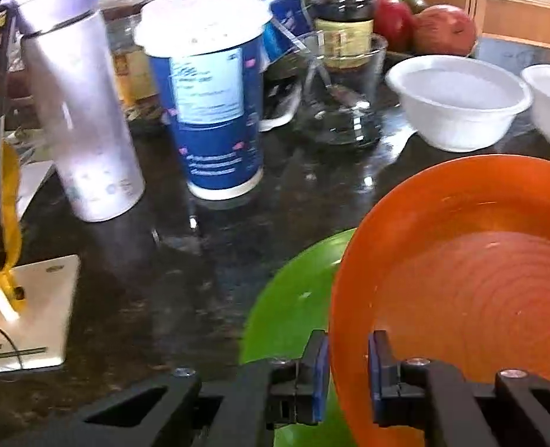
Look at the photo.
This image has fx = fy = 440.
the surface at (252, 342)/the orange plate near (520, 303) farther from lens: the surface at (252, 342)
the lilac bottle near (73, 103) distance to camera: 27cm
less depth (the blue paper cup near (215, 103) vs the green plate near (291, 320)): the green plate
distance camera to the yellow stand near (10, 213): 20cm
